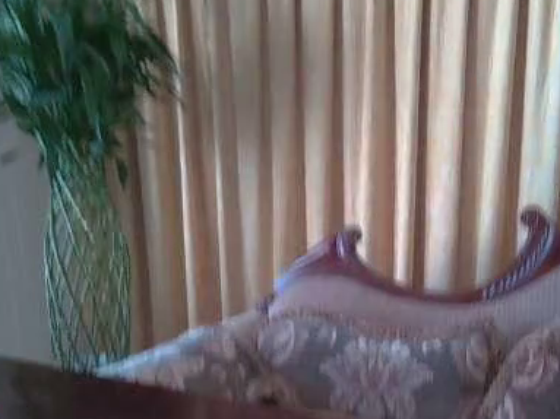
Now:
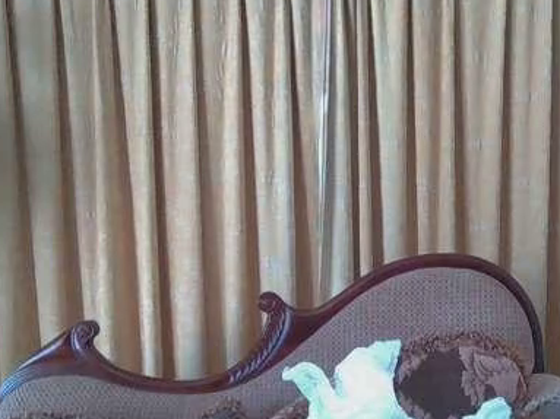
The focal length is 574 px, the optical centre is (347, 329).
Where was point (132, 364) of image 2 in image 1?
[385, 269]
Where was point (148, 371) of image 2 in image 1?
[399, 278]
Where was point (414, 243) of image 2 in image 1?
out of view
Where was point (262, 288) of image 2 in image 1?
[521, 202]
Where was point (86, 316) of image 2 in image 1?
[347, 220]
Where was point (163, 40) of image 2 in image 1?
out of view
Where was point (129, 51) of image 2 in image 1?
out of view
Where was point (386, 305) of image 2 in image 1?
out of view
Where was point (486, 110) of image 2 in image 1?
out of view
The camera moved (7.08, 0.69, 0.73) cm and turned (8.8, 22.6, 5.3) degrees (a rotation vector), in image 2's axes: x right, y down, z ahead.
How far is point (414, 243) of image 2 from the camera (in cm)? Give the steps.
Same point in image 1: out of view, so can't triangulate
Depth ≈ 228.7 cm
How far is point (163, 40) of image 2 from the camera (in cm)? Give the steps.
Same point in image 1: out of view, so can't triangulate
Depth ≈ 214.5 cm
